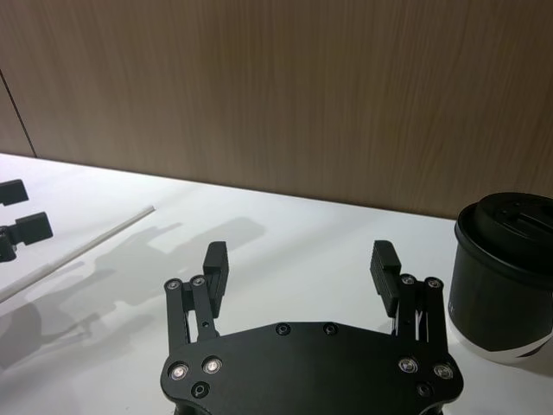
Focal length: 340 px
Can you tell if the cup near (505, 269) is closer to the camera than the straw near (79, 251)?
yes
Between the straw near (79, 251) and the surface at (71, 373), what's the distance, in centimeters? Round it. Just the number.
16
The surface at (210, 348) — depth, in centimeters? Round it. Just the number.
12
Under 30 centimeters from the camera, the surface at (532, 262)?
yes
